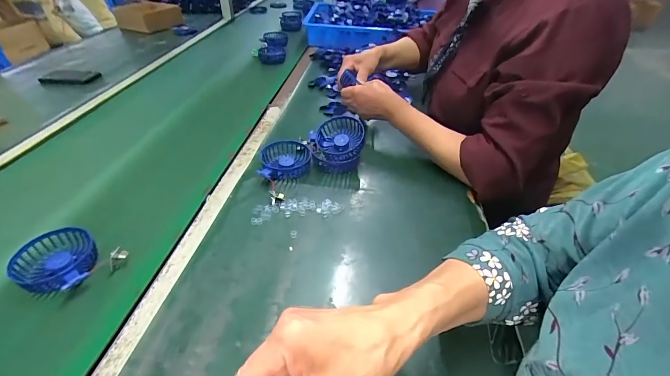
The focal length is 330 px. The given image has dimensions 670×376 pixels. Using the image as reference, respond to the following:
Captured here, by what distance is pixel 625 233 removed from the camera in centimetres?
23.7

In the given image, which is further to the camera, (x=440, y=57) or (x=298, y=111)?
(x=298, y=111)

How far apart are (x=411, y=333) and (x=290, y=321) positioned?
0.08 metres

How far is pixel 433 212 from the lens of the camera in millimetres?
544

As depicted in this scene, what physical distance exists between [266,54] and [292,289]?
0.86m

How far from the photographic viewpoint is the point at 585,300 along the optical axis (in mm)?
252

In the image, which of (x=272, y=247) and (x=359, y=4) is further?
(x=359, y=4)

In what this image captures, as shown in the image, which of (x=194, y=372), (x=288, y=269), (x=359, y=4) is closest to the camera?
(x=194, y=372)

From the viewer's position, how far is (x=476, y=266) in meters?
0.29

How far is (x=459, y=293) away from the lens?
0.861 ft

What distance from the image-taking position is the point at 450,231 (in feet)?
1.68

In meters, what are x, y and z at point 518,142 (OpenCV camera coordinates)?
(0.275, -0.069, 0.498)

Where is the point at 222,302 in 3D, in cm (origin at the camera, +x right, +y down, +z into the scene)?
(-13.3, 13.6, 39.4)

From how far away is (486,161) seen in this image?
0.51 metres

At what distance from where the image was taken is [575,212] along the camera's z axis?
293 millimetres

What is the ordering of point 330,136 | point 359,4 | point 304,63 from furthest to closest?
point 359,4 → point 304,63 → point 330,136

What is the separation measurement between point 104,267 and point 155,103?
718 mm

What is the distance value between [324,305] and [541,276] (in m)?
0.23

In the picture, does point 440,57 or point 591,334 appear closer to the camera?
point 591,334

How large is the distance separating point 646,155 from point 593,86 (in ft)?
7.26

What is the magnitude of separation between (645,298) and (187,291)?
1.386 feet

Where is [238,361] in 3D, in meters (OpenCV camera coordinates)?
(-0.102, 0.182, 0.350)

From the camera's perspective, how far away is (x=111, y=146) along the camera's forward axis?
95.9 cm
